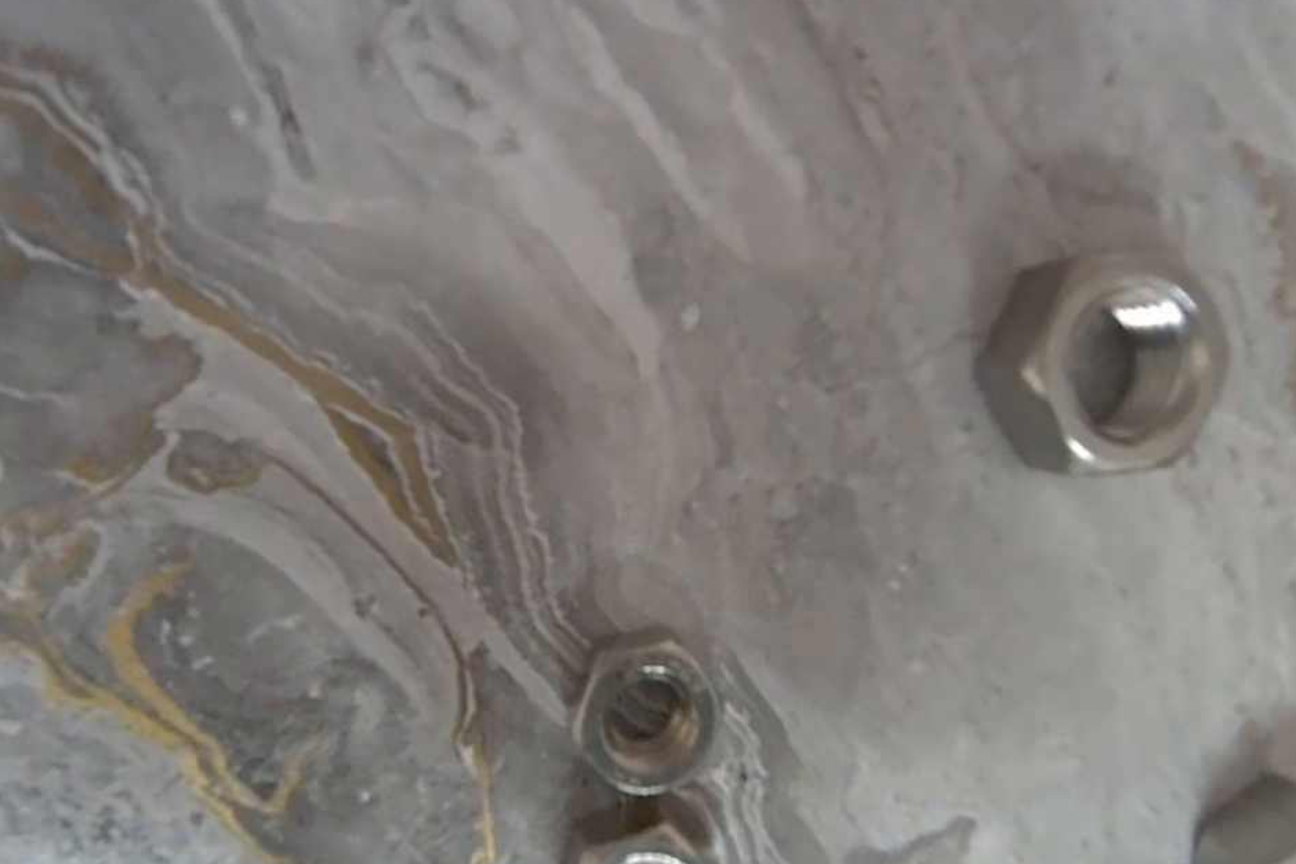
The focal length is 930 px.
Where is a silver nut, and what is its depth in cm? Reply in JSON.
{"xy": [1106, 359], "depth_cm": 11.6}
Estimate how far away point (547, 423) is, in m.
0.109
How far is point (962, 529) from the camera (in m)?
0.118
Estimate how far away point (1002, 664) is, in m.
0.122
